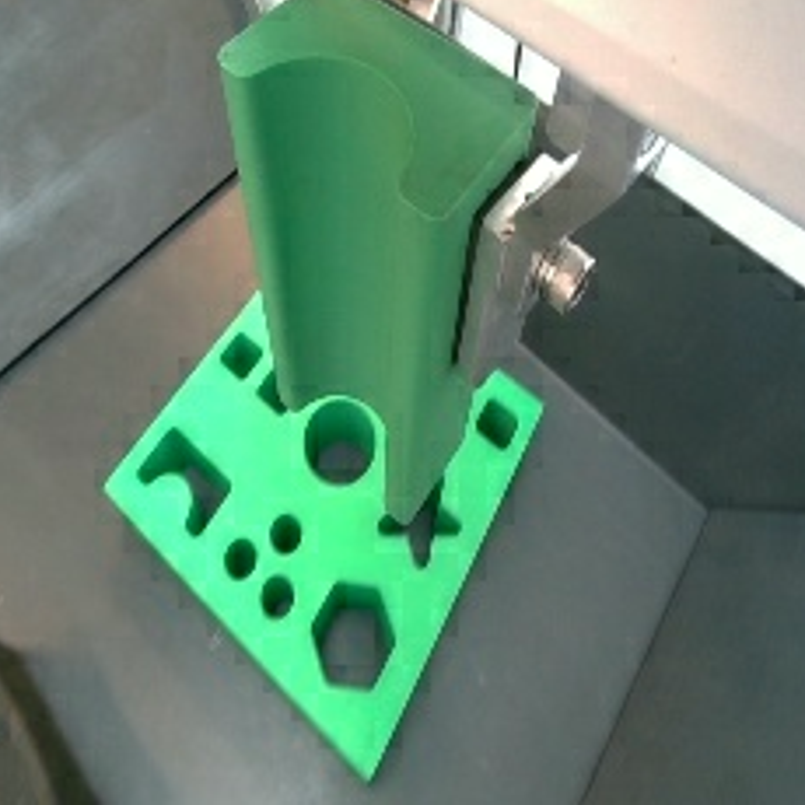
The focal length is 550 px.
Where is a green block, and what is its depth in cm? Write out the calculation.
Location: (239, 491)
Opposite edges: (140, 438), (460, 588)
Apparent size = √((460 − 140)² + (588 − 438)²) = 353 px
Real size ≈ 23.9 cm
Depth = focal length × real size ÷ apparent size = 550 × 23.9 ÷ 353 = 37.2 cm
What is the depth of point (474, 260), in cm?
11.3
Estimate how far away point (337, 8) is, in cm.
12.4
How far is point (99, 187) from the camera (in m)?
0.51
